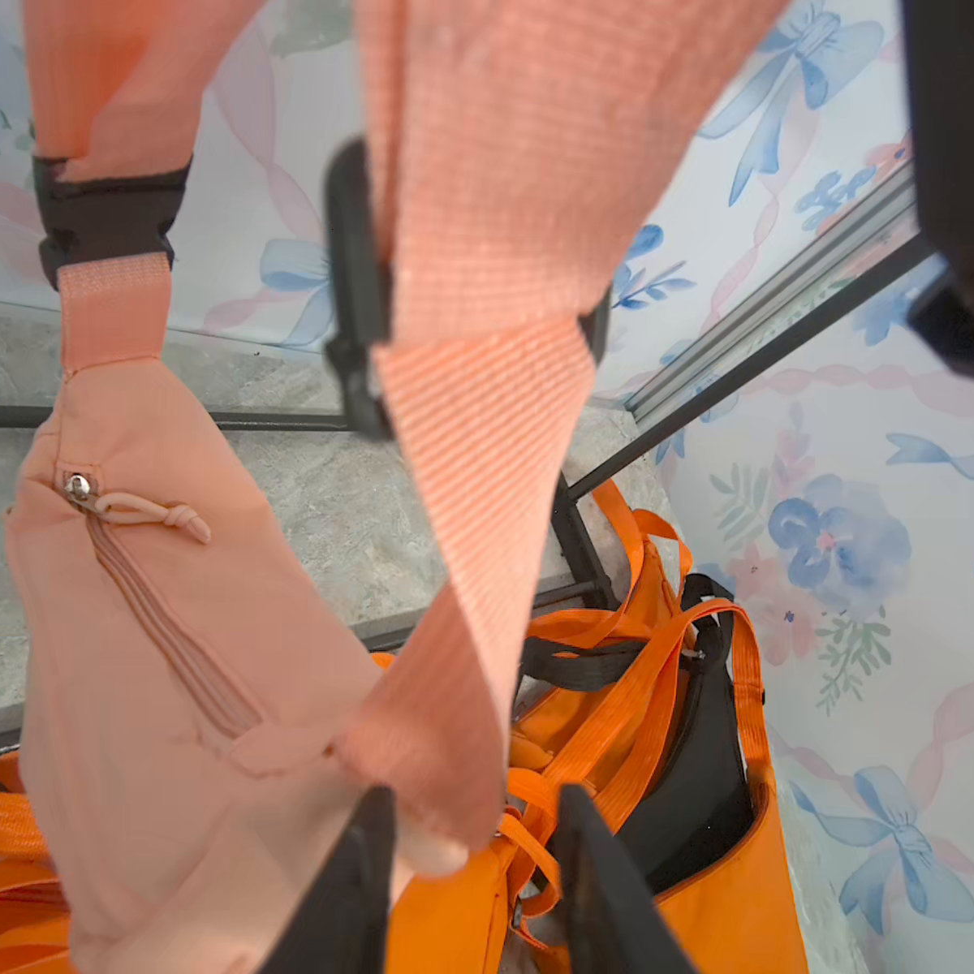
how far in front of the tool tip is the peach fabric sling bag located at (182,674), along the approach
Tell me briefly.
0.053 m.
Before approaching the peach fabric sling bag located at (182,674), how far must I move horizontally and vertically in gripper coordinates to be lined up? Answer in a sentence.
Go 0.083 m left and 0.022 m down.
